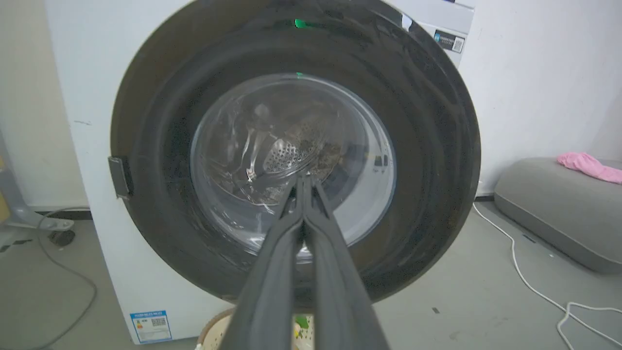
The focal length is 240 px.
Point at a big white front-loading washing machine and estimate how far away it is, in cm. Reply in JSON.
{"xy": [230, 94], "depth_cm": 35.4}
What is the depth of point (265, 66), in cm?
33.1
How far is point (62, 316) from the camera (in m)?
0.576
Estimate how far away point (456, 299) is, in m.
0.788
